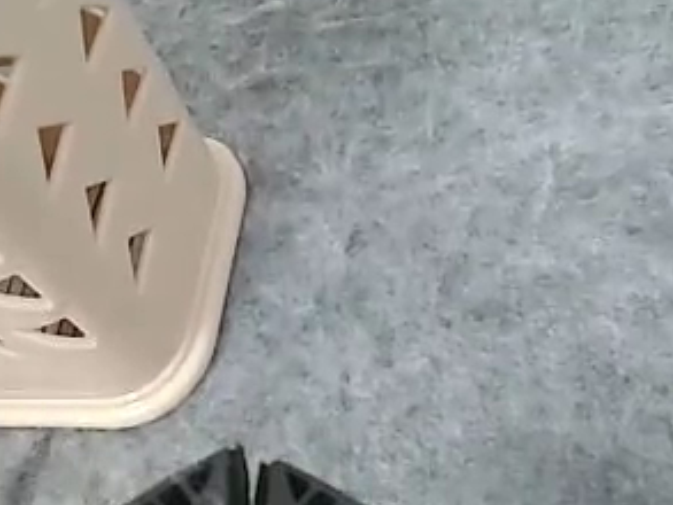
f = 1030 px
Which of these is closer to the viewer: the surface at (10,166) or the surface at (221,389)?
the surface at (10,166)
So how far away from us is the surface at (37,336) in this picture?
~18.8 cm
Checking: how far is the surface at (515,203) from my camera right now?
~21.3 cm
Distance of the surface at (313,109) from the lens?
~24.3 cm
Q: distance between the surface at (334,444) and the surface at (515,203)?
~6.2 cm
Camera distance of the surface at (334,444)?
~19.6 cm
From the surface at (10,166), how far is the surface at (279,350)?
~7.2 cm
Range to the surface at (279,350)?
~21.1 cm
